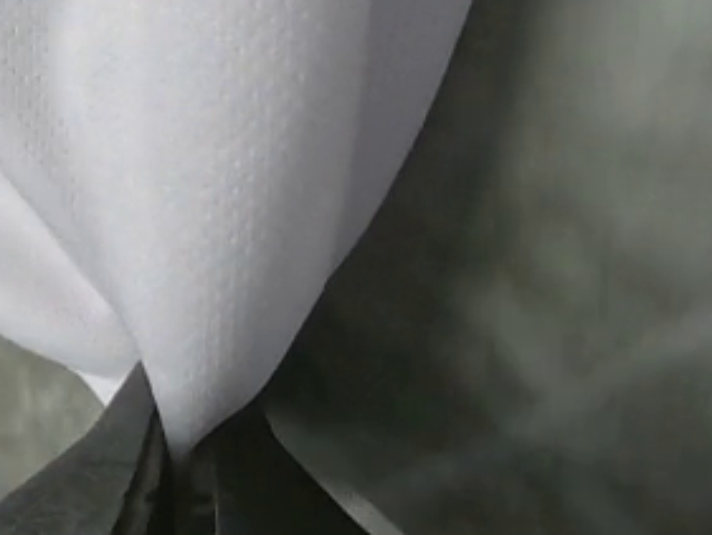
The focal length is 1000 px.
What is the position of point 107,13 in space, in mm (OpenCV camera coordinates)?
(-28, -29, 110)

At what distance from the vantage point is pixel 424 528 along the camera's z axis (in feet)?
0.447

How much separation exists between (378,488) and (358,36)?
0.073m

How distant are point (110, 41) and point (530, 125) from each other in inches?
1.89

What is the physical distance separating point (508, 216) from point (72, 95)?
0.186ft

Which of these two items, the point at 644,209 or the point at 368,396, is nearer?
the point at 644,209

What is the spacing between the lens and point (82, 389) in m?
0.200

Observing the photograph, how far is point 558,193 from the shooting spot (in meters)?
0.096

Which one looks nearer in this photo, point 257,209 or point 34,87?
point 257,209

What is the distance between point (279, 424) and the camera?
0.150 m

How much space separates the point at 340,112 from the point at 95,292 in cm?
7.0

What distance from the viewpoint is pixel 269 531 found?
7.9 cm

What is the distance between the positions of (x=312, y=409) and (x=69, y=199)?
0.147 ft

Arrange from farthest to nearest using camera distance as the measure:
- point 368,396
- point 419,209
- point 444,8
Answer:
1. point 368,396
2. point 419,209
3. point 444,8

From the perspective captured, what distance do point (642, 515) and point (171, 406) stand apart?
5.1cm

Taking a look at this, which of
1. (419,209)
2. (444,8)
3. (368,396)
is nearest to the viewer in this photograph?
(444,8)

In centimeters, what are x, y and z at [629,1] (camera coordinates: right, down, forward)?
(2.2, -2.1, 8.3)

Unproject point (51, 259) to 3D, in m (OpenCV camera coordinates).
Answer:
(-0.048, -0.001, 0.152)

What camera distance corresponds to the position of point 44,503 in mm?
84

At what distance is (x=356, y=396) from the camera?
0.438 feet

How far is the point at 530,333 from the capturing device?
0.350ft

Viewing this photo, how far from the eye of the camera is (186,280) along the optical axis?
0.103 m

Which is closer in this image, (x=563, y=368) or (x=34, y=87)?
(x=563, y=368)
